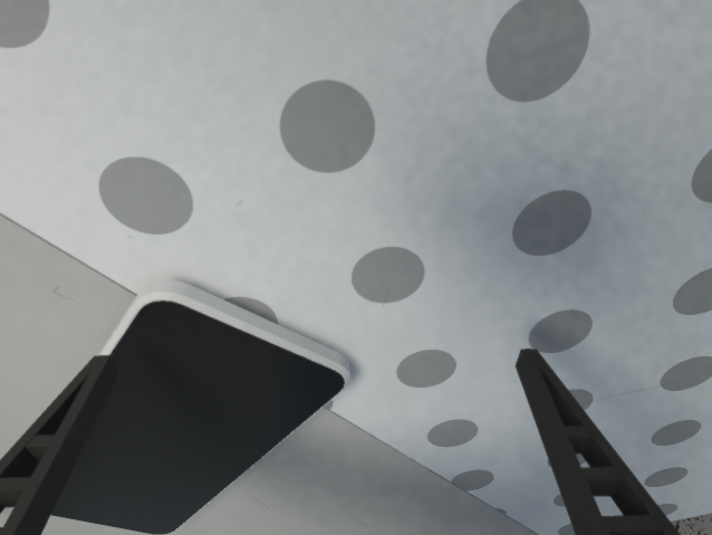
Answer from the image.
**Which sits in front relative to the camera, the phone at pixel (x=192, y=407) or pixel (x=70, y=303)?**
That's pixel (x=70, y=303).

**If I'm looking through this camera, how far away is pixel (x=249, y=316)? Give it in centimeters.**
About 13.5 cm.

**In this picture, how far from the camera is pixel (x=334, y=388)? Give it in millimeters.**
It's roughly 153 mm from the lens.

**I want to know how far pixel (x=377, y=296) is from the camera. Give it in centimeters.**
Approximately 14.0 cm.

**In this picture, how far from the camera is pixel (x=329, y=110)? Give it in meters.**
The camera is 0.102 m from pixel (x=329, y=110).

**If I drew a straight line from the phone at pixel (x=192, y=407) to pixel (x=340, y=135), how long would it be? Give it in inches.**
approx 4.2 in

